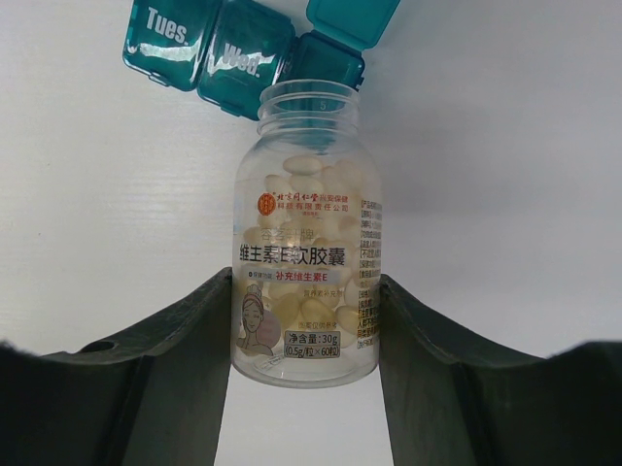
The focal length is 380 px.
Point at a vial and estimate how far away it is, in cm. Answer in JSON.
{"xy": [307, 211], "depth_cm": 10.8}
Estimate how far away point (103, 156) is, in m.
0.182
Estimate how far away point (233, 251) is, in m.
0.123
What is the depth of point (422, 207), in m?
0.192
